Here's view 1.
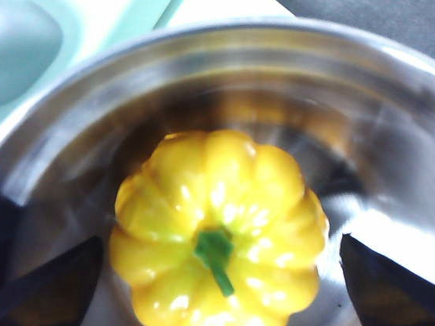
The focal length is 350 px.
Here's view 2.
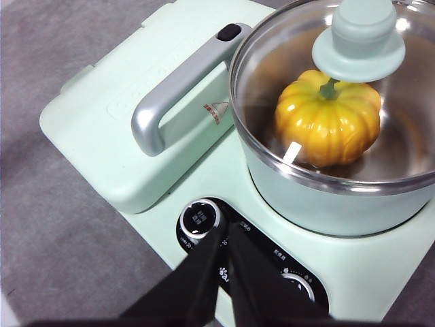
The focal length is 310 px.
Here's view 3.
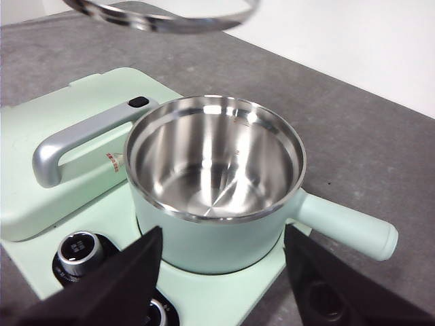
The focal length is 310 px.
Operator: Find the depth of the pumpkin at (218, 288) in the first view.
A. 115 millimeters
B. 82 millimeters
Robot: A
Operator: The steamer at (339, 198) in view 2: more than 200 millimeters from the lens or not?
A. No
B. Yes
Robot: A
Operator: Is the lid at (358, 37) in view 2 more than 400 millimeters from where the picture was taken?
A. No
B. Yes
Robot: A
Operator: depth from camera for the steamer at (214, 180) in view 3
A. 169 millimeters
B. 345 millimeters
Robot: B
